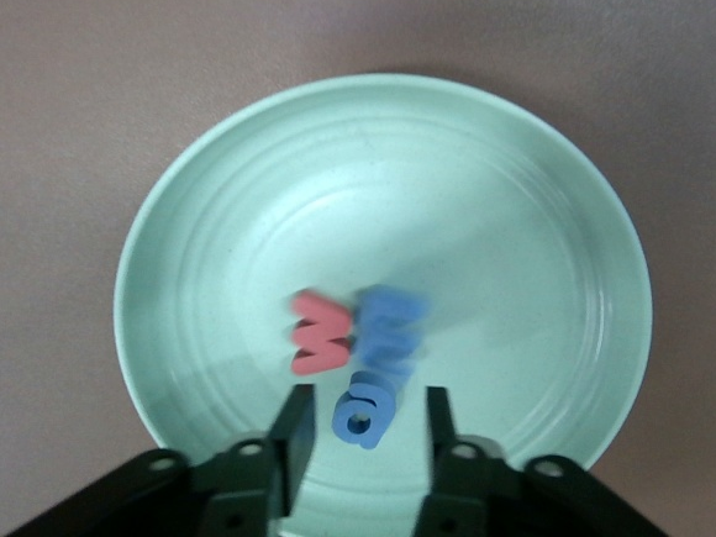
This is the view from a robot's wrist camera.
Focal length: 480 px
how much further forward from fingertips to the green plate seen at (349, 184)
24 mm
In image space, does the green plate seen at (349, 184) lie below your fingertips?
no
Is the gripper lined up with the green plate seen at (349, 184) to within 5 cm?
no
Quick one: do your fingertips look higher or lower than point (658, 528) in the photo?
higher
